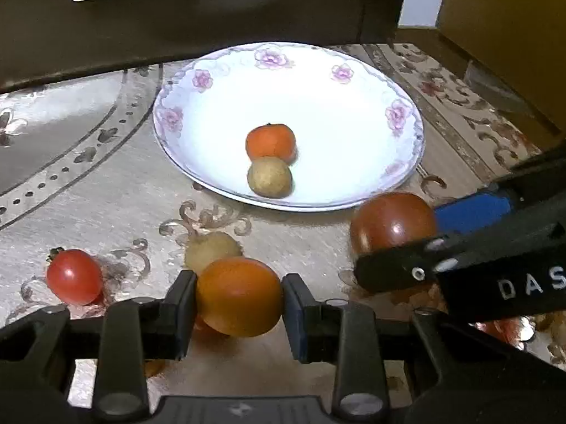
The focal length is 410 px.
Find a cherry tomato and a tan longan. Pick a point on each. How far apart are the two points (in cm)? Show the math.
Cherry tomato: at (74, 276), depth ≈ 18.5 cm
Tan longan: at (269, 178), depth ≈ 22.8 cm
Gap across the image ≈ 10.8 cm
Depth gap = 22.8 - 18.5 = 4.3 cm
Total distance = √(gap across the image² + depth gap²) = √(10.8² + 4.3²) = 11.6 cm
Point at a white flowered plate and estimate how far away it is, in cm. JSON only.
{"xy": [374, 90], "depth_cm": 29.6}
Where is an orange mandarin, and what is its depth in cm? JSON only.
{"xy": [239, 296], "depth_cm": 13.5}
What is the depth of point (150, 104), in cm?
31.4
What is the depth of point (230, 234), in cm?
23.5
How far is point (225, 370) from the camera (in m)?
0.18
